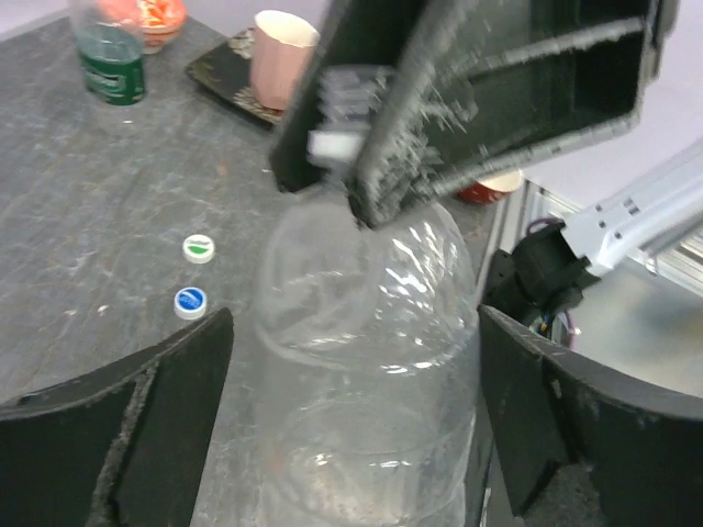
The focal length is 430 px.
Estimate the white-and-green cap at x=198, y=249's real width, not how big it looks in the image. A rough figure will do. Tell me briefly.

3 centimetres

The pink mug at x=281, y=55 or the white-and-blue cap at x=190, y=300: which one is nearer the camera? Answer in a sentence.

The white-and-blue cap is nearer the lens.

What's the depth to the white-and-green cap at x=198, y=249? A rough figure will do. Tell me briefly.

Roughly 46 centimetres from the viewpoint.

